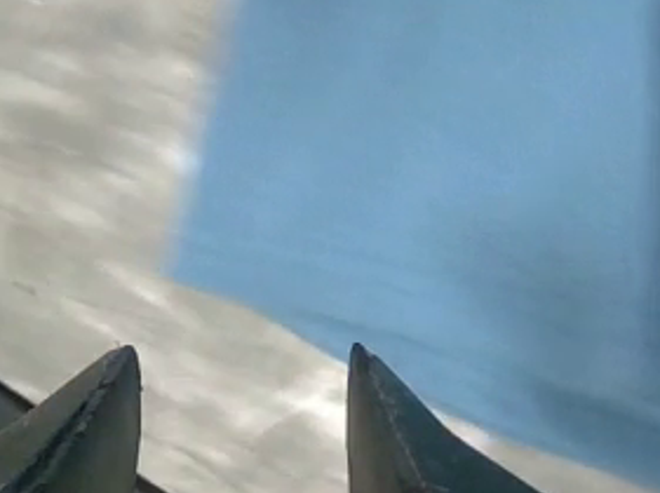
camera-to-point at [254, 99] distance: 237 millimeters
the point at [219, 24]–the point at [163, 139] distance: 35 millimeters
3D dist the point at [214, 360] to the point at [125, 409]: 120 millimeters
depth difference (the point at [214, 360] farther than the point at [125, 409]): 119 millimeters
the point at [163, 139] z-depth: 251 millimeters
